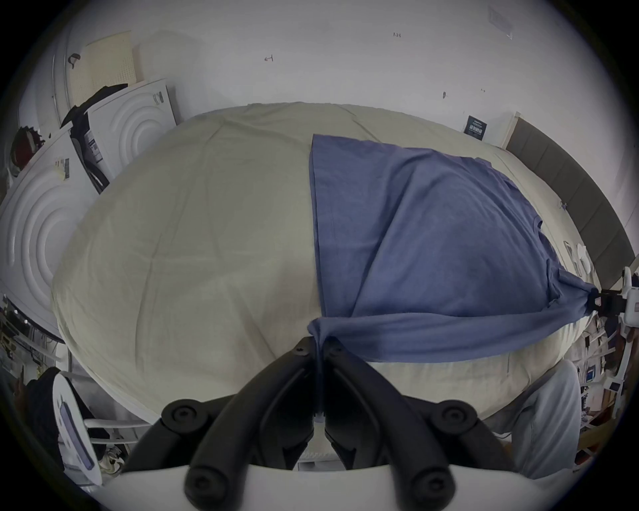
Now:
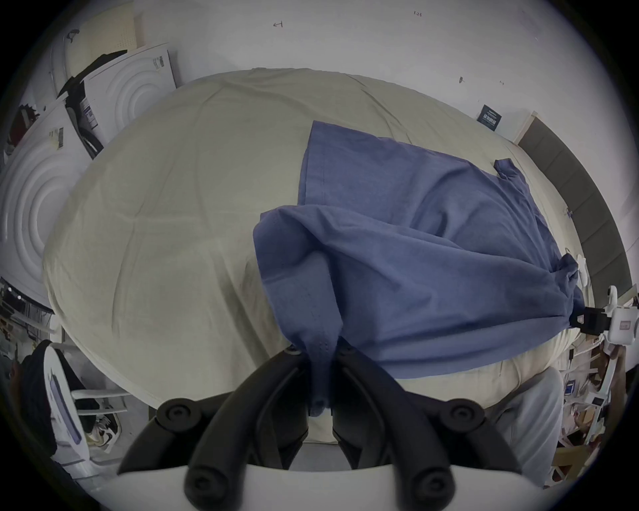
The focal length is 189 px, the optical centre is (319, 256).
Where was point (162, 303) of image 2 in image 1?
[185, 337]
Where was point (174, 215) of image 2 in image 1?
[189, 254]
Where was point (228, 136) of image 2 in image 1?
[234, 176]
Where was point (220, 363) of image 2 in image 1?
hidden
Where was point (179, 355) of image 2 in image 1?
[206, 385]
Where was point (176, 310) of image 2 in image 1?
[200, 343]
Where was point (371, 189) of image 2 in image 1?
[371, 220]
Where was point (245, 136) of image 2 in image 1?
[250, 175]
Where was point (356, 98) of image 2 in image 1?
[348, 129]
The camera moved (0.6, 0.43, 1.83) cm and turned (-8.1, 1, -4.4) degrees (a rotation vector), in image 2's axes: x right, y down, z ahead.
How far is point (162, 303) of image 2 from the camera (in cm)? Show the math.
Match in image 1: (185, 337)
Lens distortion: too large to triangulate
Depth by eye ≈ 12.5 cm
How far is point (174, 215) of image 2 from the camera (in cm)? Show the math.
Match in image 1: (189, 254)
Lens distortion: too large to triangulate
Depth by eye ≈ 16.6 cm
